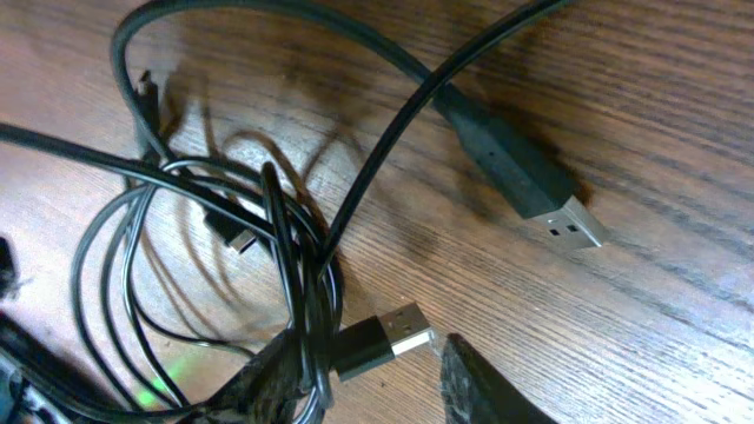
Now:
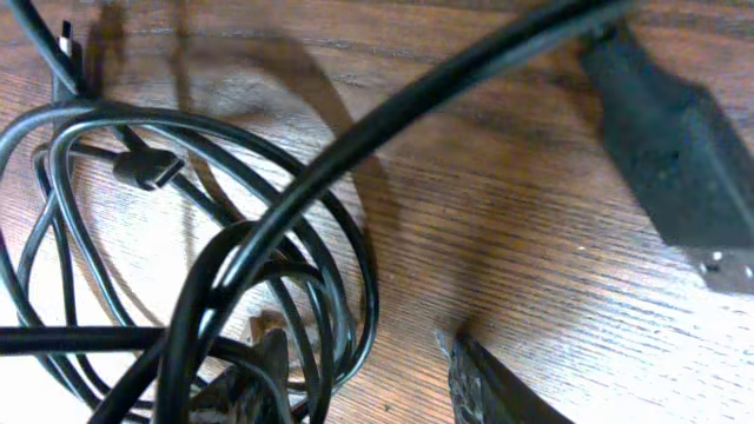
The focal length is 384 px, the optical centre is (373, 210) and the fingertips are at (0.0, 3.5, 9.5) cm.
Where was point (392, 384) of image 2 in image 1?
[389, 369]
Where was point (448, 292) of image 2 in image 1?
[440, 316]
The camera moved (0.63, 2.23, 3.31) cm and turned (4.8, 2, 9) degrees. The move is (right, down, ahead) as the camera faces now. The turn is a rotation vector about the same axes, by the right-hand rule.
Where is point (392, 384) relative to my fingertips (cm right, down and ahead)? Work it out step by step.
Same point in image 1: (389, 369)
Lens distortion: small
Without the rotation = (389, 369) rotated by (-4.8, -2, -9) degrees = (404, 404)
Shift in y = 404 - 384 = 20 px
Pixels from centre = 404 - 210 = 194 px
Depth = (focal length × move down - pixels from centre × move ahead) / shift = (384 × 2.23 - 194 × 3.31) / 20 = (856.32 - 642.14) / 20 = 214.18 / 20 = 10.7 cm
Right of the camera = (x - centre x) × depth / focal length = (392 - 373) × 10.7 / 384 = 0.5 cm
Down from the camera = (y - centre y) × depth / focal length = (384 - 210) × 10.7 / 384 = 4.8 cm
From the fingertips = (right, down, depth) - fingertips = (0.5, 4.8, 10.7) - (0.0, 3.5, 9.5) = (0.5, 1.3, 1.2) cm
Between the fingers? maybe
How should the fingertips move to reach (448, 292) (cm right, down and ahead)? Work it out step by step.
Same point in image 1: (440, 316)
Lens distortion: small
Without the rotation = (440, 316) rotated by (-4.8, -2, -9) degrees = (446, 339)
Shift in y = 339 - 292 = 47 px
Pixels from centre = 339 - 210 = 129 px
Depth = (focal length × move down - pixels from centre × move ahead) / shift = (384 × 2.23 - 129 × 3.31) / 47 = (856.32 - 426.99) / 47 = 429.33 / 47 = 9.1 cm
Right of the camera = (x - centre x) × depth / focal length = (448 - 373) × 9.1 / 384 = 1.8 cm
Down from the camera = (y - centre y) × depth / focal length = (292 - 210) × 9.1 / 384 = 1.9 cm
From the fingertips = (right, down, depth) - fingertips = (1.8, 1.9, 9.1) - (0.0, 3.5, 9.5) = (1.8, -1.6, -0.4) cm
Between the fingers? maybe
